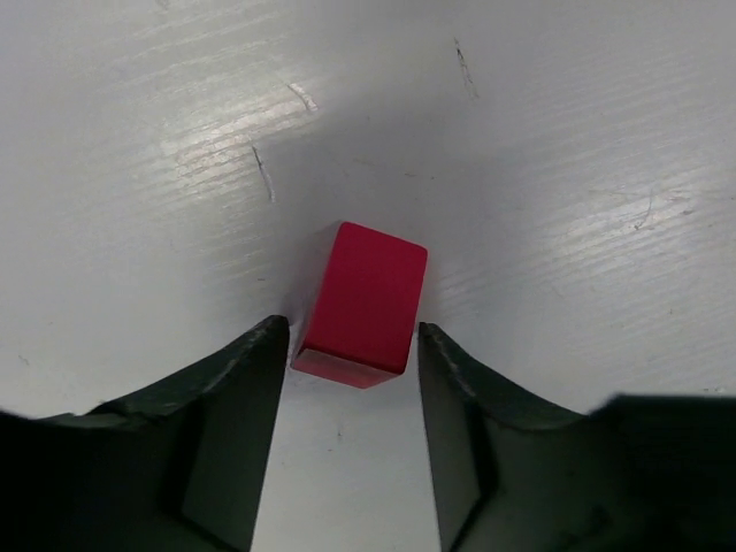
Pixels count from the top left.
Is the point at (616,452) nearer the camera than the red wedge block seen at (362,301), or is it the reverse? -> the point at (616,452)
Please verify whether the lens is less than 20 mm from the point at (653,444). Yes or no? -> no
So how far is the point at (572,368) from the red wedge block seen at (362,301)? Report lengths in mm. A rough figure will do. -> 88 mm
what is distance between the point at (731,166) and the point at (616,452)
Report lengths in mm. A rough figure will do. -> 148 mm
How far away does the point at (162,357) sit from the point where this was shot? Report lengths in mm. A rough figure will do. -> 158 mm
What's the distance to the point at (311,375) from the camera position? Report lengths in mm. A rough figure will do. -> 163 mm
